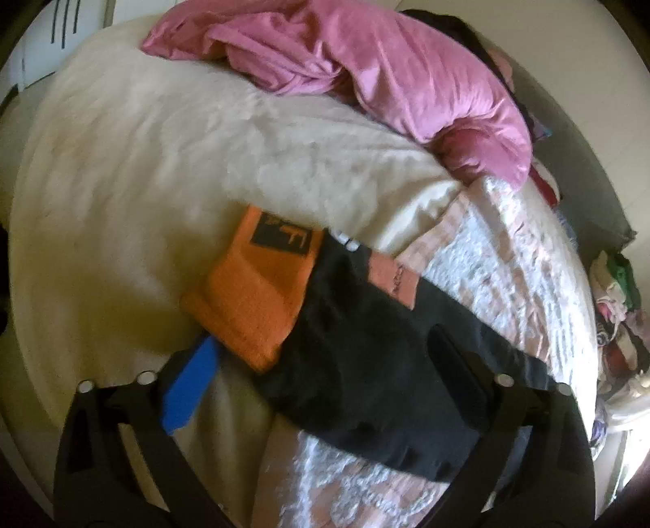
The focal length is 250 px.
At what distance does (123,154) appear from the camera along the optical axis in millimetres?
121

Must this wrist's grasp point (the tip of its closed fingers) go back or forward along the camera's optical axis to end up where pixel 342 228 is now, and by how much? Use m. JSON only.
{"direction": "forward", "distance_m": 0.042}

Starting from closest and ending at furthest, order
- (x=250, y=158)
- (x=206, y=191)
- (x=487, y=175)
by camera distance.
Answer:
(x=206, y=191) < (x=250, y=158) < (x=487, y=175)

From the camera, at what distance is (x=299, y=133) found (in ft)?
0.70

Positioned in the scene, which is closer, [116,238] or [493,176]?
[116,238]

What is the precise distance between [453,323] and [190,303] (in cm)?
16.8

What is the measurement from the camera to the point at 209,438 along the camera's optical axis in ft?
0.26

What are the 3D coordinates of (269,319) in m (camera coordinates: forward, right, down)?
(0.104, -0.024, 0.026)

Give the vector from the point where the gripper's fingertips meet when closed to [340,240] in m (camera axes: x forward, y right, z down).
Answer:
(0.018, 0.010, -0.046)

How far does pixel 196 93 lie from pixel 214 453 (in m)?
0.29

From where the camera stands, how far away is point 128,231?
10.3 cm

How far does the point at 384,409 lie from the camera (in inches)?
4.32

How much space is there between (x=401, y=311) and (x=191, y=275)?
120 mm

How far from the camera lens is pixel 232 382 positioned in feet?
0.31

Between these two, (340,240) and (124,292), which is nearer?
(124,292)

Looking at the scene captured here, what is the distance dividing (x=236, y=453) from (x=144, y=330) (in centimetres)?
6.8

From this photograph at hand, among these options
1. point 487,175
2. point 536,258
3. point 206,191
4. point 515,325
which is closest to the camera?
point 206,191

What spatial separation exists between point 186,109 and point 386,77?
215 mm

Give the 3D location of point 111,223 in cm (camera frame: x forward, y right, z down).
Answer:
(10.0, -11.7, -1.9)

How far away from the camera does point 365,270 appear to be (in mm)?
148

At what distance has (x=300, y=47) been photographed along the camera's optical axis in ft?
0.62

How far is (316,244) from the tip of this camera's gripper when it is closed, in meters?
0.04

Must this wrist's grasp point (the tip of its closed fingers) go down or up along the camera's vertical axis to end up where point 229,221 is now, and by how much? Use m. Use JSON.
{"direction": "up", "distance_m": 0.056}

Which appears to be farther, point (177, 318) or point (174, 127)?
point (174, 127)

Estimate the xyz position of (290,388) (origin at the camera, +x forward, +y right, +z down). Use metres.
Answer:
(0.096, -0.015, 0.055)

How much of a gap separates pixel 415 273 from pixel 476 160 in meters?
0.28

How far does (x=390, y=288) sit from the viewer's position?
152 mm
